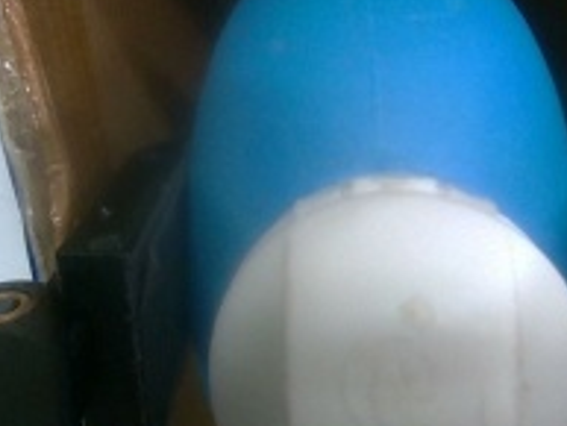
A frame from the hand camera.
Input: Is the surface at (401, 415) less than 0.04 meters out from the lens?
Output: No.
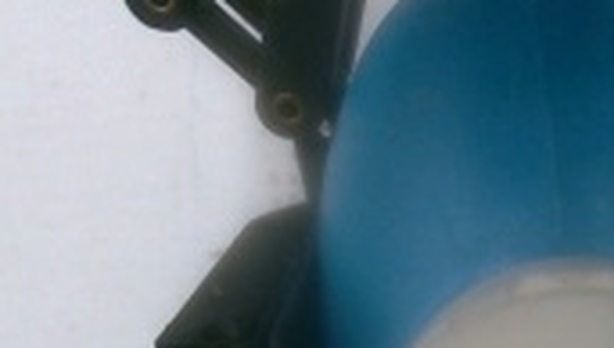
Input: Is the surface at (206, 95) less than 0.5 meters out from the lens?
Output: Yes.
